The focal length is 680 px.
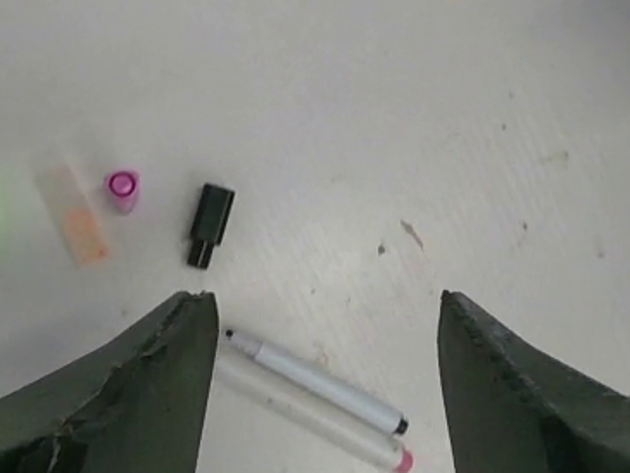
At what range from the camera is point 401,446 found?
284 mm

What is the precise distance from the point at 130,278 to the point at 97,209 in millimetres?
30

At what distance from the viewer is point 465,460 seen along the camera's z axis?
0.396ft

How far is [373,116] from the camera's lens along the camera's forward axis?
30.2 cm

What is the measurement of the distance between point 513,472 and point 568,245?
25.0cm

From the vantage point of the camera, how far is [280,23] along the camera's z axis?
0.970 ft

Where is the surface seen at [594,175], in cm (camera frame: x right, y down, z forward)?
(13.7, -3.0, 32.8)

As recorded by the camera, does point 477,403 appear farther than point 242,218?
No

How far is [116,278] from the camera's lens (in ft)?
0.875

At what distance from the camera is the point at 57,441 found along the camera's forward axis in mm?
71

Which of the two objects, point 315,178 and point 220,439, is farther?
point 315,178

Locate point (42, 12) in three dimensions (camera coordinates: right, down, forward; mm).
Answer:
(-110, -90, 271)

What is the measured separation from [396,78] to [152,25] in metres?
0.109

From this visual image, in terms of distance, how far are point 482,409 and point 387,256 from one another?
189 mm

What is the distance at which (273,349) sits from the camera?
0.276 metres

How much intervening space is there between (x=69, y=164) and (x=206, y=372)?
15.2 centimetres

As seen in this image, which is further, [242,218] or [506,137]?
[506,137]

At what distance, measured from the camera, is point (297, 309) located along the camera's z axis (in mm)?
283

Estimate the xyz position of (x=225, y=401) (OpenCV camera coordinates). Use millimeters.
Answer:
(-36, 66, 272)

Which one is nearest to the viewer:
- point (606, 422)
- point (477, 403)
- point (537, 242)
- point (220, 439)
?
point (606, 422)

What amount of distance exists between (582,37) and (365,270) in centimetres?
16.6

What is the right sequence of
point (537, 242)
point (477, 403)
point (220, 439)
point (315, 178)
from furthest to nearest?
point (537, 242) → point (315, 178) → point (220, 439) → point (477, 403)

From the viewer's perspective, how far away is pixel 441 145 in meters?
0.308
